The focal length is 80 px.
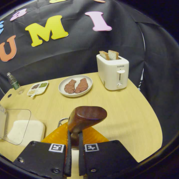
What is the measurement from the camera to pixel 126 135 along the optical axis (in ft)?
0.698

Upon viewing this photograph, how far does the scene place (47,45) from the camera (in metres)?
0.518

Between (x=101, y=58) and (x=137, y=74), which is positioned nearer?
(x=101, y=58)

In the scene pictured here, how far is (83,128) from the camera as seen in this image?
0.080 m

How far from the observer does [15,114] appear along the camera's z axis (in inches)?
11.83

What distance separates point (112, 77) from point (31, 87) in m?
0.591

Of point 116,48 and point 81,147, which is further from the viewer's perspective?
point 116,48

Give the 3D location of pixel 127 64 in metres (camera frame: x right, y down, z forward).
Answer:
(0.186, -0.130, 0.328)

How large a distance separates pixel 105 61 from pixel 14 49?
0.855 meters

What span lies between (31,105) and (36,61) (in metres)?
0.486

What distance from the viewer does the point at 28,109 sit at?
33.7cm

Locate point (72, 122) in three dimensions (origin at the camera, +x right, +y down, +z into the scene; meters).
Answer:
(-0.017, 0.041, 0.078)

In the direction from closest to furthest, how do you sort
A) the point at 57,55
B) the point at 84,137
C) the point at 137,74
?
the point at 84,137 → the point at 57,55 → the point at 137,74

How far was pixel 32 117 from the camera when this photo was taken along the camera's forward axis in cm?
29.0

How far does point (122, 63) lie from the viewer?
1.050ft

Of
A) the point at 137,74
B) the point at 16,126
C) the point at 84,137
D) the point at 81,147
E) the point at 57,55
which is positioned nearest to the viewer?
the point at 81,147

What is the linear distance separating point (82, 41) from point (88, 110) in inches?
26.58

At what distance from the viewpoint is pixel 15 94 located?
1.573ft

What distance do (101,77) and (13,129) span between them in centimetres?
60.2

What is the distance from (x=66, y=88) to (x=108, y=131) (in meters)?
0.346

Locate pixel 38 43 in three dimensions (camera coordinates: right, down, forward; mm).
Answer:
(-414, -479, 479)

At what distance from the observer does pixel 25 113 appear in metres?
0.312

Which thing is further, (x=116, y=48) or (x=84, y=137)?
(x=116, y=48)
